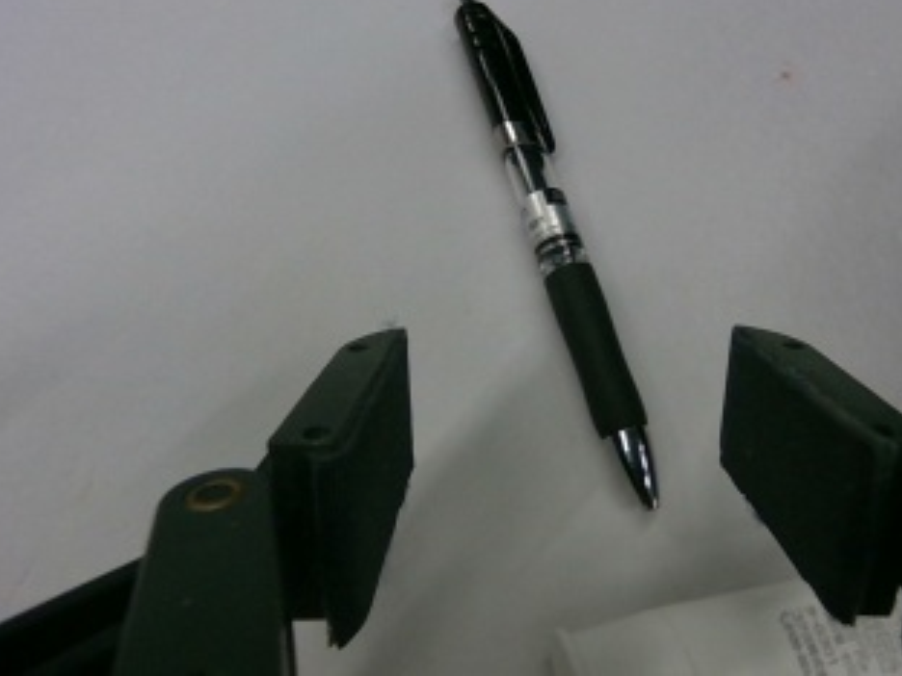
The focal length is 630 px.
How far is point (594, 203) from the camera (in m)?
0.164
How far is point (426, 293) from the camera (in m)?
0.150
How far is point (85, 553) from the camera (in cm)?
12.2
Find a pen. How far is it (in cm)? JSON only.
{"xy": [565, 255], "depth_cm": 14.5}
